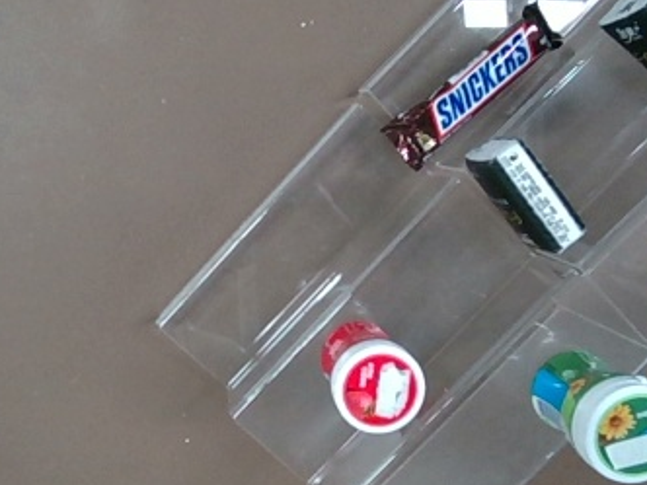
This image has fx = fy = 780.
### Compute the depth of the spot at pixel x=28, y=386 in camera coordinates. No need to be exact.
That's 585 mm.

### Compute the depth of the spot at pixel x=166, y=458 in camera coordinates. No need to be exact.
That's 599 mm.

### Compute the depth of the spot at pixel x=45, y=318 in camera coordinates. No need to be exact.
That's 581 mm.

